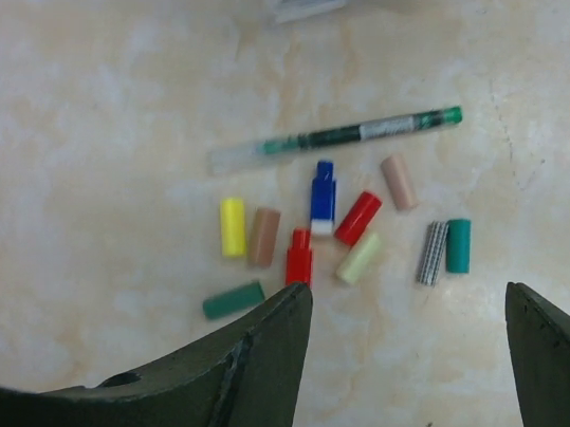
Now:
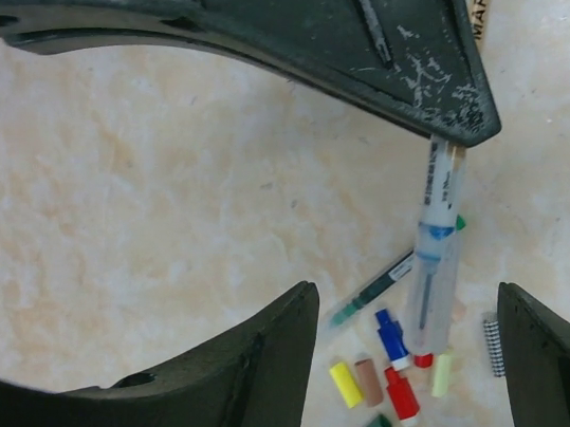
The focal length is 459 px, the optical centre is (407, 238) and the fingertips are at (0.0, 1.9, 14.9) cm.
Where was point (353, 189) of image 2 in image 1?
[358, 30]
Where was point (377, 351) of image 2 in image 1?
[292, 207]
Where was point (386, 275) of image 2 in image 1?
[354, 128]
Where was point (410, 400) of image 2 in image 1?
[305, 275]
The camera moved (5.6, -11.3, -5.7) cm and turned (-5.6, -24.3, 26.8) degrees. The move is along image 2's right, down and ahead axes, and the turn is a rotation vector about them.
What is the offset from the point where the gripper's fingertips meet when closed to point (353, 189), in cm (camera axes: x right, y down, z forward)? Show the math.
Match in image 1: (358, 30)
Lens distortion: small
With the camera's turn undone = (358, 30) rotated by (5.6, 24.3, -26.8) degrees = (446, -24)
Disparity in y = -24 - 189 = -213 px
Pixels from centre = -24 - 238 = -262 px
Depth = (focal length * move down - pixels from centre * move ahead) / disparity = (459 * (-11.3) - (-262) * (-5.7)) / (-213) = (-5186.7 - 1493.4) / (-213) = -6680.1 / (-213) = 31.4 cm
Right of the camera = (x - centre x) * depth / focal length = (353 - 407) * 31.4 / 459 = -3.7 cm
Down from the camera = (y - centre y) * depth / focal length = (189 - 238) * 31.4 / 459 = -3.4 cm
Offset = (right, down, depth) - fingertips = (-3.7, -3.4, 31.4) - (0.0, 1.9, 14.9) = (-3.7, -5.3, 16.5) cm
Between the fingers? no
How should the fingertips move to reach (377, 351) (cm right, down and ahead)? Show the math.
Match in image 1: (292, 207)
Lens distortion: small
With the camera's turn undone = (292, 207) rotated by (5.6, 24.3, -26.8) degrees = (471, 173)
Disparity in y = 173 - 351 = -178 px
Pixels from centre = 173 - 238 = -65 px
Depth = (focal length * move down - pixels from centre * move ahead) / disparity = (459 * (-11.3) - (-65) * (-5.7)) / (-178) = (-5186.7 - 370.5) / (-178) = -5557.2 / (-178) = 31.2 cm
Right of the camera = (x - centre x) * depth / focal length = (377 - 407) * 31.2 / 459 = -2.0 cm
Down from the camera = (y - centre y) * depth / focal length = (351 - 238) * 31.2 / 459 = 7.7 cm
Offset = (right, down, depth) - fingertips = (-2.0, 7.7, 31.2) - (0.0, 1.9, 14.9) = (-2.0, 5.8, 16.3) cm
Between the fingers? no
